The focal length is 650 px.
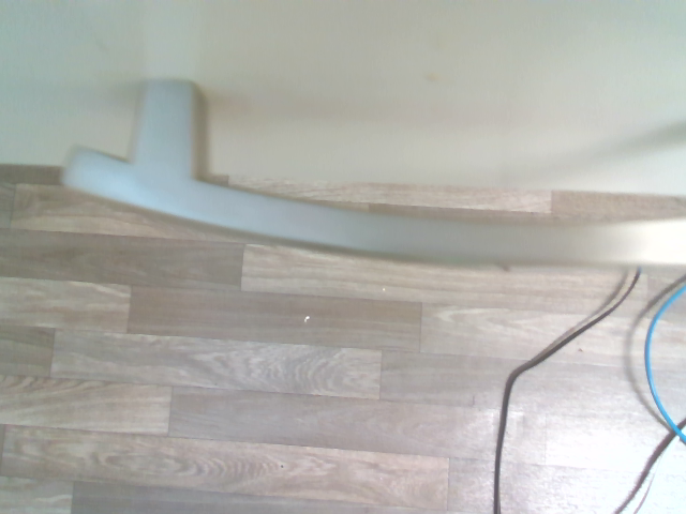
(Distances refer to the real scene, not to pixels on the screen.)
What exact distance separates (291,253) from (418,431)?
0.960 feet

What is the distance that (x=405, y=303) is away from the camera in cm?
87.9

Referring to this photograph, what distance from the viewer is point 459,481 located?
2.805ft

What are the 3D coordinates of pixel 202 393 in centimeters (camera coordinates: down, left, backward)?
(19.0, 19.2, -87.6)

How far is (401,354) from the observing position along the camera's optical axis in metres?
0.873

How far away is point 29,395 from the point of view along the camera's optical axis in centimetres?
88.6

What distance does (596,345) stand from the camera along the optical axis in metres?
0.865

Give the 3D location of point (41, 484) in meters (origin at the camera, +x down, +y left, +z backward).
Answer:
(0.311, 0.405, -0.874)

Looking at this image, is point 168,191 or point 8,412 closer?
point 168,191

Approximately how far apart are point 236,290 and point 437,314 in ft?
0.906

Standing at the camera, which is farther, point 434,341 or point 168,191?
point 434,341

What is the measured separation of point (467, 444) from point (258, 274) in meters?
0.359

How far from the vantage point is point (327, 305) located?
883mm

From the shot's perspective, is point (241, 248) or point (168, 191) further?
point (241, 248)

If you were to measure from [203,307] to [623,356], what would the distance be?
1.850ft

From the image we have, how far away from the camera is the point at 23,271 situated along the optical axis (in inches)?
35.57

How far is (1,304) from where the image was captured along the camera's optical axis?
0.900m

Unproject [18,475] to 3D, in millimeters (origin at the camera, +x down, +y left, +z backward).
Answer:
(300, 436, -876)

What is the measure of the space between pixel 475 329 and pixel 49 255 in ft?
1.938

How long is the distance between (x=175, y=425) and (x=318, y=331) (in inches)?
8.98

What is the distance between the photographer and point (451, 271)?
0.881m
